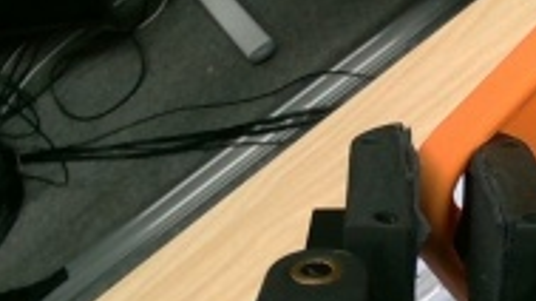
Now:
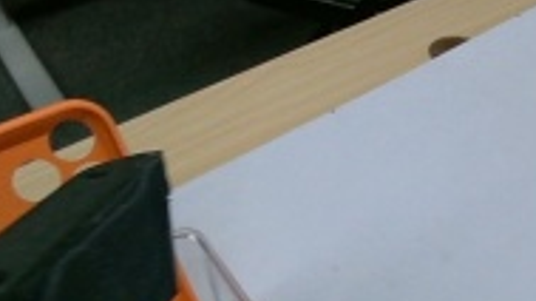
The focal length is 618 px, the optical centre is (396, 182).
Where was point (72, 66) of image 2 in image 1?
[267, 3]
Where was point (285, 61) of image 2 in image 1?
out of view
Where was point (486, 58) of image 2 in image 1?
out of view
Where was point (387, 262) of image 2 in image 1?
out of view
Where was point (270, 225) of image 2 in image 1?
out of view
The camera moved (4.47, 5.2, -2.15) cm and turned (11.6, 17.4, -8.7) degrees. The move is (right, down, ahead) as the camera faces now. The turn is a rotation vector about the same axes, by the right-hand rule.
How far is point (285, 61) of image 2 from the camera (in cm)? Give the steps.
In image 1: out of view, so can't triangulate
Depth ~ 51.0 cm
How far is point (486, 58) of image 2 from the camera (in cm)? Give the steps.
In image 1: out of view, so can't triangulate
Depth ~ 49.4 cm
